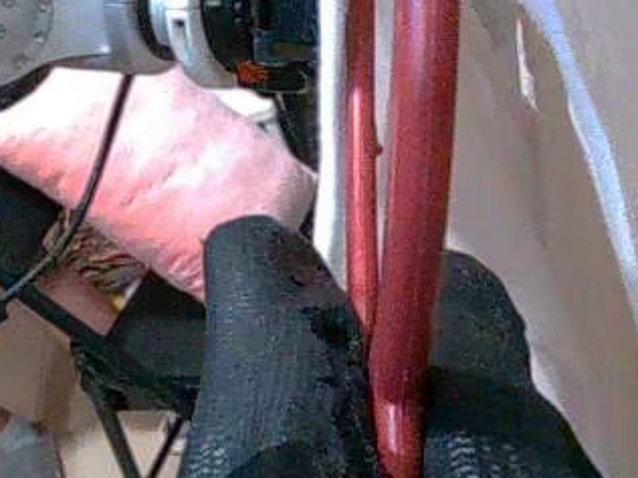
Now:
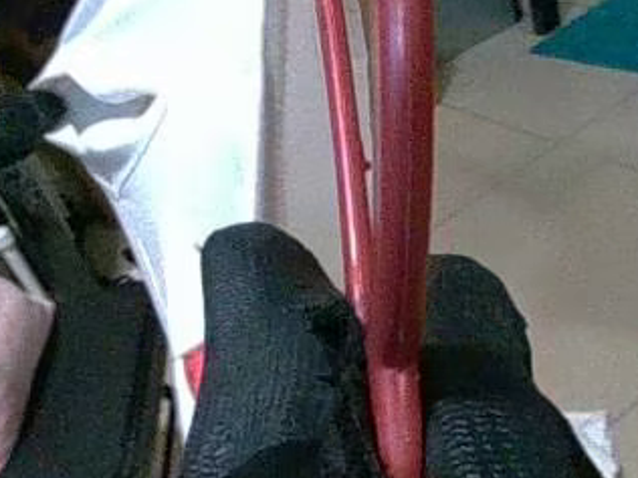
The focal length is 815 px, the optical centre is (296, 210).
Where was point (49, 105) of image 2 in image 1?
moved
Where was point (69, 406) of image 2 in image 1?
hidden
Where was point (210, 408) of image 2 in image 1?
on the gripper
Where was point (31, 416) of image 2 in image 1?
hidden
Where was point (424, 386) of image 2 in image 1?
on the gripper
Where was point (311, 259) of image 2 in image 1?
on the gripper
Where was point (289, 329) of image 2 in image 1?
on the gripper
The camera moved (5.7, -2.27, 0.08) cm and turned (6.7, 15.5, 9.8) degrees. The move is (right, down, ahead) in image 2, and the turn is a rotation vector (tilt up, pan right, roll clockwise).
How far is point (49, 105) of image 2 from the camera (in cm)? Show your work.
Match in image 1: it moved, so can't triangulate
Depth by eye: about 35.8 cm
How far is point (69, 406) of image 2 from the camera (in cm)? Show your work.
Match in image 1: hidden, so can't triangulate
Depth by eye: about 89.8 cm
